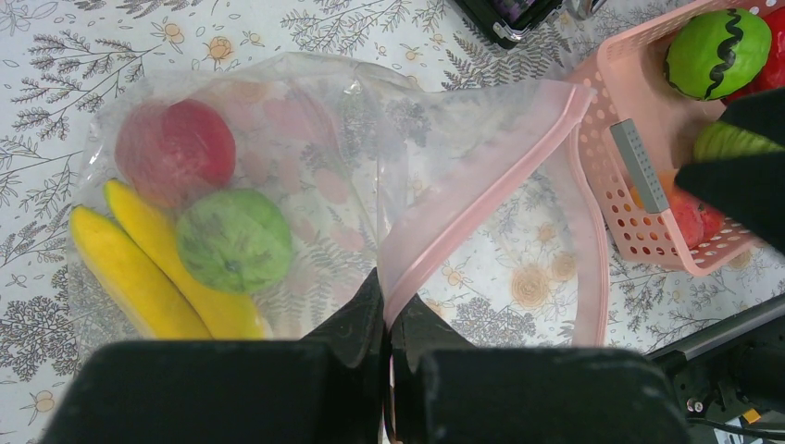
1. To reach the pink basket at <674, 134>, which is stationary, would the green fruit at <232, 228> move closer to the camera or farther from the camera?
farther
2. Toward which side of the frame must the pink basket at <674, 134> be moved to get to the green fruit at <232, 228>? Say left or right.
left
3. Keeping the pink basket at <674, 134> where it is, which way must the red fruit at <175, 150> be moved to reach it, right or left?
right
